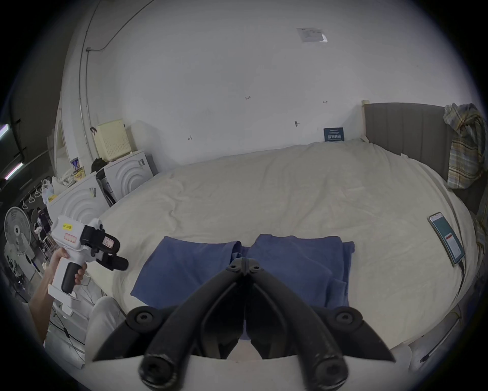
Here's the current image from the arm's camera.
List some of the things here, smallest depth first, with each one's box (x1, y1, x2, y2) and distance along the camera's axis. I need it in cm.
1. blue folded cloth: [131, 235, 354, 309], 16.5 cm
2. dark blue box: [324, 127, 344, 142], 95.9 cm
3. white washing machine: [103, 150, 153, 202], 107.3 cm

